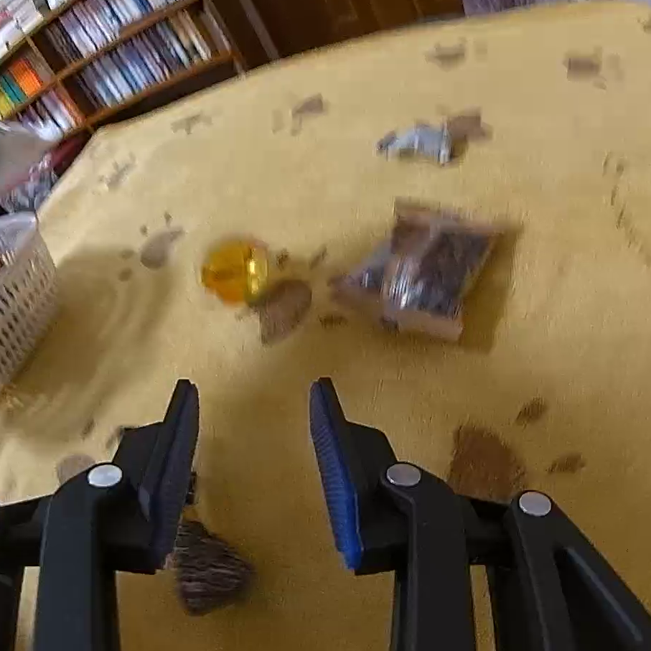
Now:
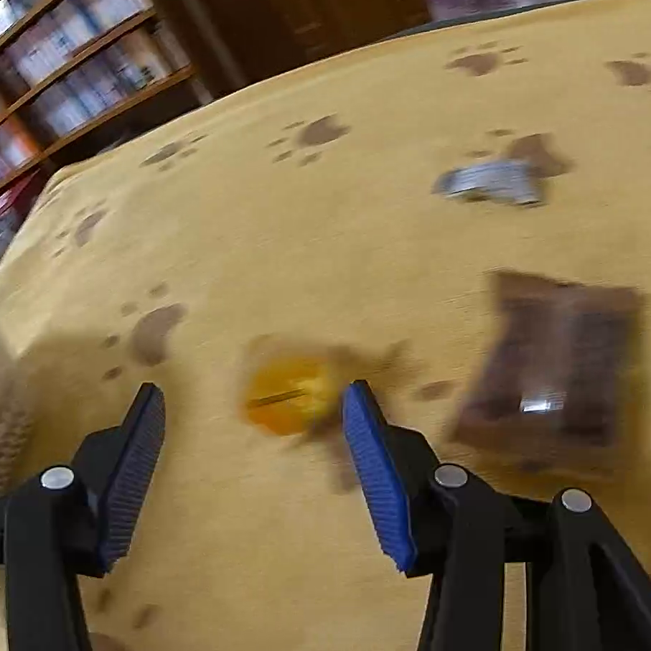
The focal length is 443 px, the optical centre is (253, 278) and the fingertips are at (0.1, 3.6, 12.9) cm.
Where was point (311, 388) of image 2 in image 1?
[249, 268]
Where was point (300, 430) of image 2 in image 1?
[242, 300]
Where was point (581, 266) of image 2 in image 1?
[474, 205]
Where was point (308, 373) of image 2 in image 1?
[248, 256]
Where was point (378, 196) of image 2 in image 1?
[339, 153]
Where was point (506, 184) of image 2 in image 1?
[434, 146]
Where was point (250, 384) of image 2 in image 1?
[207, 259]
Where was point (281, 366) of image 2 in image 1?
[230, 248]
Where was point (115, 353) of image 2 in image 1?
[128, 261]
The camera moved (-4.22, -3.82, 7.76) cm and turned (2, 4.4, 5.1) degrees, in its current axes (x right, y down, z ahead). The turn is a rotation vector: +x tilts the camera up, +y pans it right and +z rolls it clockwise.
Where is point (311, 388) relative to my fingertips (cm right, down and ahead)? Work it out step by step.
In image 1: (249, 268)
Lens distortion: small
With the camera's turn undone = (249, 268) rotated by (-2, -4.4, -5.1) degrees = (215, 285)
Shift in y = 285 - 388 = -103 px
Pixels from centre = 285 - 278 = 7 px
Depth = (focal length * move down - pixels from centre * move ahead) / shift = (443 * (-3.82) - 7 * 7.76) / (-103) = (-1692.26 - 54.32) / (-103) = -1746.58 / (-103) = 17.0 cm
Right of the camera = (x - centre x) * depth / focal length = (311 - 253) * 17.0 / 443 = 2.2 cm
Down from the camera = (y - centre y) * depth / focal length = (388 - 278) * 17.0 / 443 = 4.2 cm
From the fingertips = (right, down, depth) - fingertips = (2.2, 4.2, 17.0) - (0.1, 3.6, 12.9) = (2.1, 0.6, 4.1) cm
Would the fingertips close on that exact spot? no
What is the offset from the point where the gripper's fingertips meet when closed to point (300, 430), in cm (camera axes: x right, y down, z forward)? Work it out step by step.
In image 1: (242, 300)
Lens distortion: small
With the camera's turn undone = (242, 300) rotated by (-2, -4.4, -5.1) degrees = (211, 318)
Shift in y = 318 - 430 = -112 px
Pixels from centre = 318 - 278 = 40 px
Depth = (focal length * move down - pixels from centre * move ahead) / shift = (443 * (-3.82) - 40 * 7.76) / (-112) = (-1692.26 - 310.4) / (-112) = -2002.66 / (-112) = 17.9 cm
Right of the camera ≈ 2.0 cm
Down from the camera ≈ 6.4 cm
From the fingertips = (right, down, depth) - fingertips = (2.0, 6.4, 17.9) - (0.1, 3.6, 12.9) = (1.9, 2.8, 5.0) cm
Would the fingertips close on that exact spot? no
